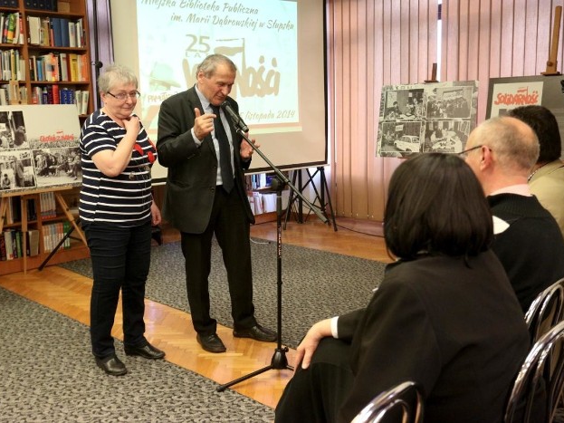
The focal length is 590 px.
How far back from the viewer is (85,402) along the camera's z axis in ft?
8.58

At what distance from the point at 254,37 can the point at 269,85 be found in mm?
487

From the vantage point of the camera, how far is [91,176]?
8.86 ft

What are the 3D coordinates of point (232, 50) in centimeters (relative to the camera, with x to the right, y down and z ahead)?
(-47, -153, 556)

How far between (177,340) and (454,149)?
10.5 ft

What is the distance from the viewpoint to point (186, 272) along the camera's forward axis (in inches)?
124

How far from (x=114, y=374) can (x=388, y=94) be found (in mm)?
4115

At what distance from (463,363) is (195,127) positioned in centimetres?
190

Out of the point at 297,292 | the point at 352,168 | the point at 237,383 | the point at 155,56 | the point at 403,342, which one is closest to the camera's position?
the point at 403,342

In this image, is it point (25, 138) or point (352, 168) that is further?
point (352, 168)

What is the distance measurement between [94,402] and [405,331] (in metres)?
1.96

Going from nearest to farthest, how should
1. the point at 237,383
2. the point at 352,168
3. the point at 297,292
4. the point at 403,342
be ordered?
the point at 403,342, the point at 237,383, the point at 297,292, the point at 352,168

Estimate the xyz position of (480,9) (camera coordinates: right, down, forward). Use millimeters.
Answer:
(1909, -1944, 5657)

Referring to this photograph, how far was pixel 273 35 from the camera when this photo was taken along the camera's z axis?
19.4ft

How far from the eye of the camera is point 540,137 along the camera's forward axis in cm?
238

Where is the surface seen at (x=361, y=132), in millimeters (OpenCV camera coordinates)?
(925, -915, 6819)

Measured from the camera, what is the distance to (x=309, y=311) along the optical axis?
12.6ft

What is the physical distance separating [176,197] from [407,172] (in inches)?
78.6

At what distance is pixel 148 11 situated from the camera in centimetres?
492

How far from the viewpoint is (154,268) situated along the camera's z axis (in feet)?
16.4

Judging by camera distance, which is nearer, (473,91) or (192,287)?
(192,287)

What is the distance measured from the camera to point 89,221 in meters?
2.70

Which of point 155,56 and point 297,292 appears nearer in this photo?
point 297,292
